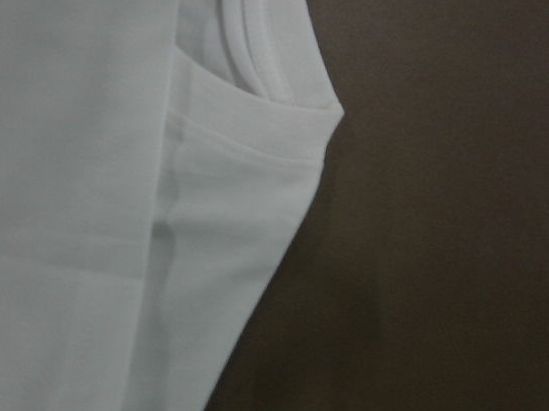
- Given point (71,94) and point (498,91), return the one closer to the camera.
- point (71,94)
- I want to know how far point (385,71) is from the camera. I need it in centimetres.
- 19.8 cm
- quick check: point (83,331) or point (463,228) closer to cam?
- point (83,331)
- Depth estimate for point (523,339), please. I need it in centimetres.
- 20.4 cm
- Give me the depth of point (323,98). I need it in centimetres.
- 18.4 cm
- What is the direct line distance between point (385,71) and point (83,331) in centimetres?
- 15.4 cm
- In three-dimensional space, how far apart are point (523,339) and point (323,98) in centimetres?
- 13.4 cm
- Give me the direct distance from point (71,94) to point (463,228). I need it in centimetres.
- 16.4 cm
